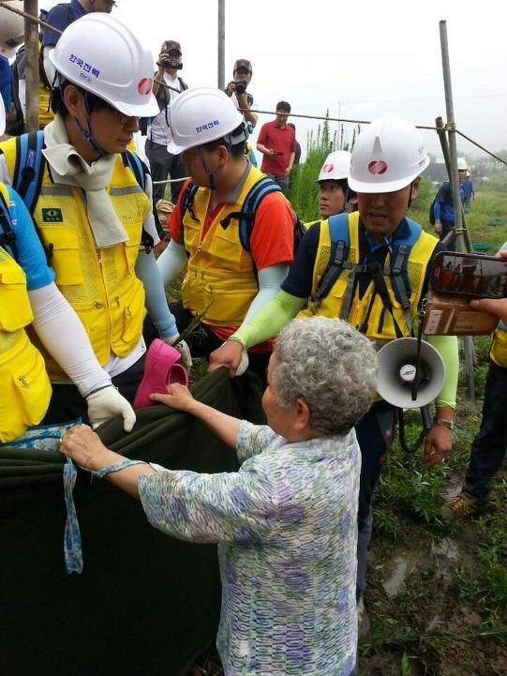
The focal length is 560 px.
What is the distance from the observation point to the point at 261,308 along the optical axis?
257cm

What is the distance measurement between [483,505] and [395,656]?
138cm

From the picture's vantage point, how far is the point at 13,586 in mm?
1492

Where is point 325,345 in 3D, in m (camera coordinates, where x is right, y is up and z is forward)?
(0.18, -0.02, 1.36)

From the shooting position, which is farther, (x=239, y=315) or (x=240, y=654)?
(x=239, y=315)

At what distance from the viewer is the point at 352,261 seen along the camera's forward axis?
2365mm

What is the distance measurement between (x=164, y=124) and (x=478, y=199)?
25012 millimetres

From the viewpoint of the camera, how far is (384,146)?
231 cm

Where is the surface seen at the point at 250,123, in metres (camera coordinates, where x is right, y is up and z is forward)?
(-0.04, 2.93, 7.63)

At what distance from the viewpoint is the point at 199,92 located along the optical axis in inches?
109

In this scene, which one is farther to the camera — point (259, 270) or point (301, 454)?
point (259, 270)

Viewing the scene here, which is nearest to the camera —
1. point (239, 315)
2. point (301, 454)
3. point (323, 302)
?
point (301, 454)

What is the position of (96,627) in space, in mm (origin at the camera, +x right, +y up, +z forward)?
(-486, -899, 1734)

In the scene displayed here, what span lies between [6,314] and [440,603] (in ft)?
8.78

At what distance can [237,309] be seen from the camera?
2916 mm

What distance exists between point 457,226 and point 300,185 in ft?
16.0

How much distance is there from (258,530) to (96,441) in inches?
20.1

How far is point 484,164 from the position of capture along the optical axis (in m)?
54.3

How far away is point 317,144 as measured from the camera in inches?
437

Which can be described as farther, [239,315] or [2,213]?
[239,315]

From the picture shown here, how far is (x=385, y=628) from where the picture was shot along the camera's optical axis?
279 centimetres

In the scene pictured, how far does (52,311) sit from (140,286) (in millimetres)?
543

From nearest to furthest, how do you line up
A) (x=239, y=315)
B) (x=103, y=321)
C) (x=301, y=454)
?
(x=301, y=454), (x=103, y=321), (x=239, y=315)
